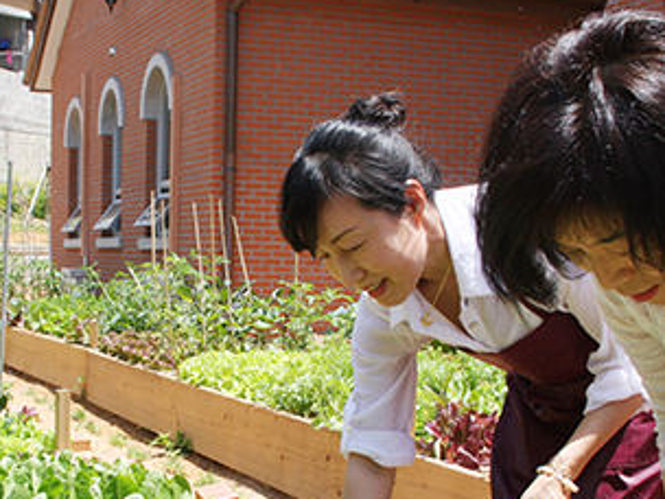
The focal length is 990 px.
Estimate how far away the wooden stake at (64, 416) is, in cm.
445.7
